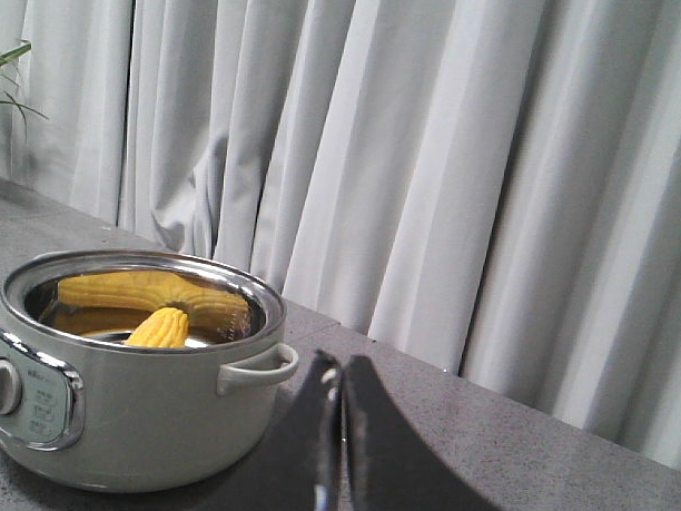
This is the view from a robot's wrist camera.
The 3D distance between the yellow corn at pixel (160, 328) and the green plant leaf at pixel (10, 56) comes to 104.1 cm.
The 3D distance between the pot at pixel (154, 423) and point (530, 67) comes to 60.7 cm.
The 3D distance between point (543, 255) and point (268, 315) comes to 38.3 cm.
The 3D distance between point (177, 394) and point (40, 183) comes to 113.5 cm.
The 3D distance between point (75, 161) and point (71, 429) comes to 100.9 cm.
